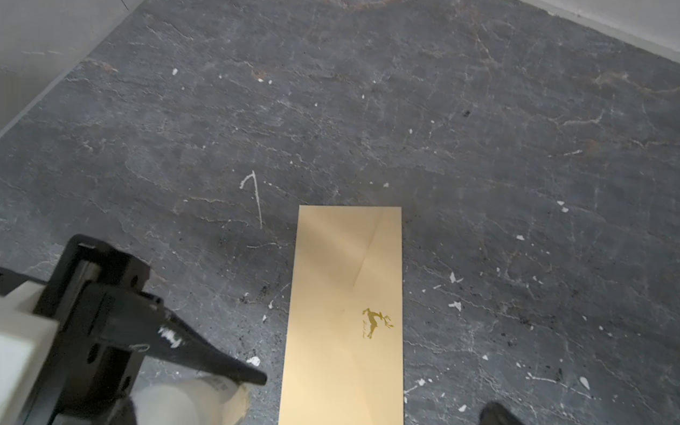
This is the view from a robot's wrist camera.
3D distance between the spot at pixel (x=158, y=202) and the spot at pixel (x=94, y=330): 301 mm
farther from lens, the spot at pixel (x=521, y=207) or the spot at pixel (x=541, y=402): the spot at pixel (x=521, y=207)
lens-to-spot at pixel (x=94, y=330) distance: 143 mm
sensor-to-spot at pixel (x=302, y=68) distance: 468 mm
